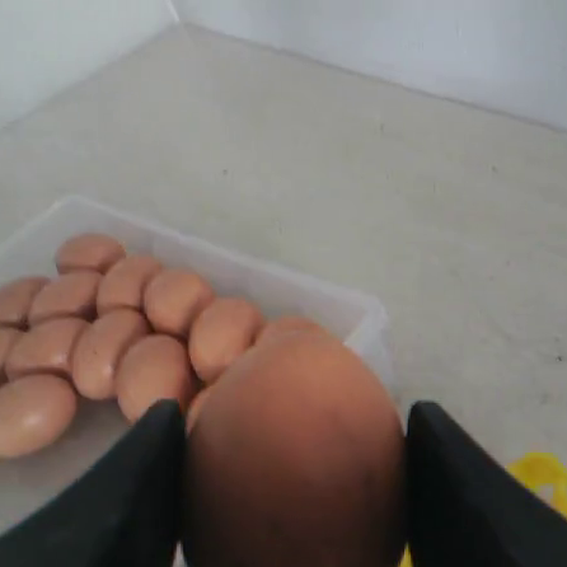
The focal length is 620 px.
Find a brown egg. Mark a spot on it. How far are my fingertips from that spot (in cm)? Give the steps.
Where the fingertips would meet: at (296, 445), depth ≈ 12.0 cm
Brown egg: at (294, 509), depth ≈ 9.4 cm
Forward = object depth − fingertip depth = 9.4 − 12.0 = -2.6 cm
Right of the fingertips ≈ 0.0 cm
Down from the fingertips ≈ 0.3 cm
Distance = √(forward² + right² + down²) = √((-2.6)² + 0.0² + 0.3²) = 2.6 cm
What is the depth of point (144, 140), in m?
0.68
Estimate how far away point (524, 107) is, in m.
0.43
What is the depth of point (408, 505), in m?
0.11
